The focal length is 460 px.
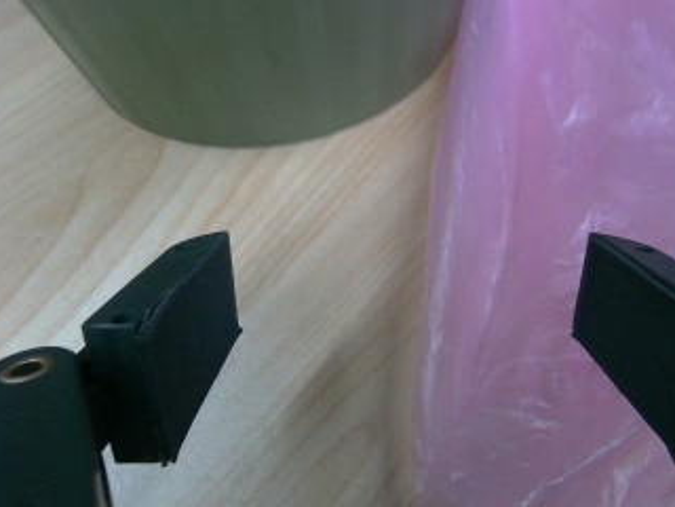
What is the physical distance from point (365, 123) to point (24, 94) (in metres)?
0.139

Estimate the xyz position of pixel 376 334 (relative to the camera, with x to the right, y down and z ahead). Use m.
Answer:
(0.011, 0.023, 0.130)

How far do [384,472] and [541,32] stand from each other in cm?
17.9

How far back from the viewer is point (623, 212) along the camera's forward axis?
0.139 m

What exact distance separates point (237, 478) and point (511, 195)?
0.114m

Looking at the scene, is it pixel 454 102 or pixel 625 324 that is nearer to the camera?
pixel 625 324

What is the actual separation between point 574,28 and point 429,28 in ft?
0.263

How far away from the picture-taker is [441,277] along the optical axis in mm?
130

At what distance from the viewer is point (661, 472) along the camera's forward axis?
92 mm

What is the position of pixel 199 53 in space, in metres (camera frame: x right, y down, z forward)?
(-0.038, -0.055, 0.130)

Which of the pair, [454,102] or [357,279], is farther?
[454,102]

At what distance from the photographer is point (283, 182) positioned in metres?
0.159

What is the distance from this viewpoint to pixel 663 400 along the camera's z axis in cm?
7.1

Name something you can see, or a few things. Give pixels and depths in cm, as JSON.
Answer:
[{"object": "bag", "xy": [606, 159], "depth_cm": 15.3}]

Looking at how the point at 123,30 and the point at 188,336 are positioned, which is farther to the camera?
the point at 123,30

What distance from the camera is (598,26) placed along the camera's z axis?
0.186m

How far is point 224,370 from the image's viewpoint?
12.9 cm

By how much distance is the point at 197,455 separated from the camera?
0.119m
